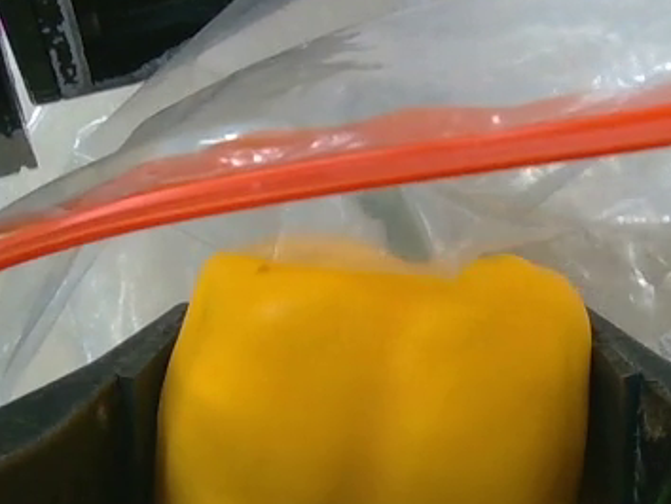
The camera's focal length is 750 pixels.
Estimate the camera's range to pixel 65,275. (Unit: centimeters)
Roughly 23.5 centimeters.
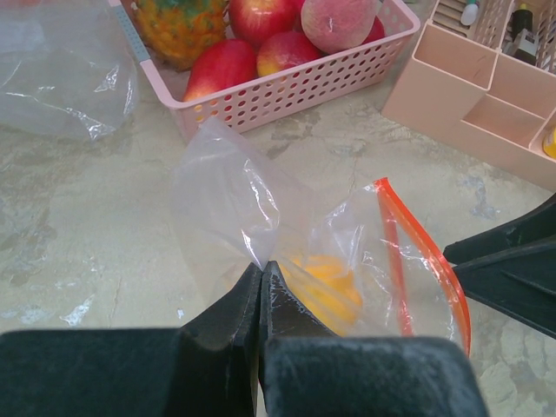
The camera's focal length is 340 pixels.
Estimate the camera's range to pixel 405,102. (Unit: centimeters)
Roughly 38.6 centimeters.
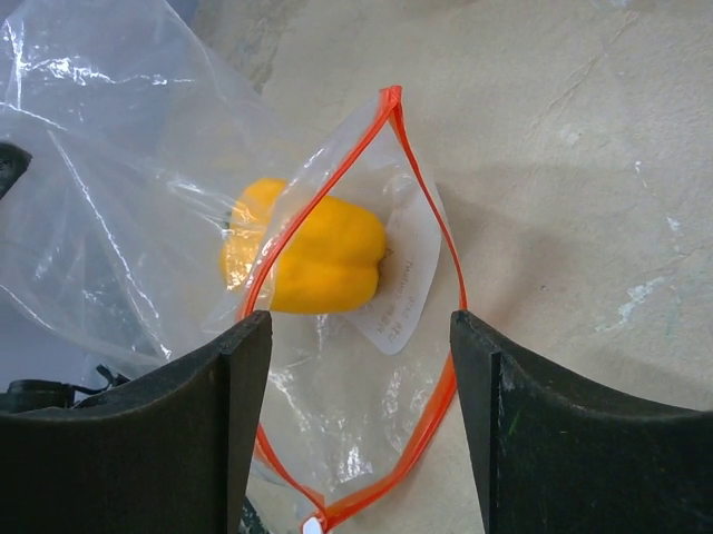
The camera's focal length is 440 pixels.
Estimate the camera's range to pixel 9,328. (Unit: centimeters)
Roughly 63.8 centimeters.
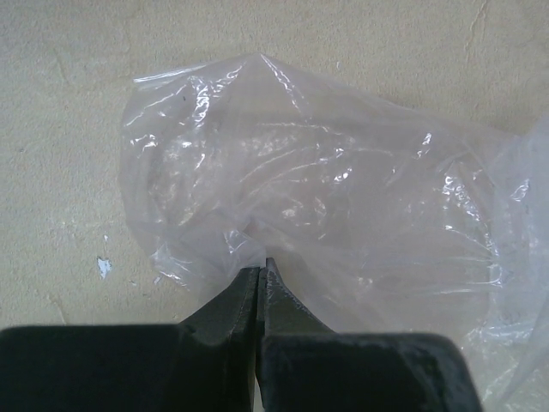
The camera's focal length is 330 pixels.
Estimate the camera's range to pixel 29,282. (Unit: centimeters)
Roughly 13.7 centimeters.
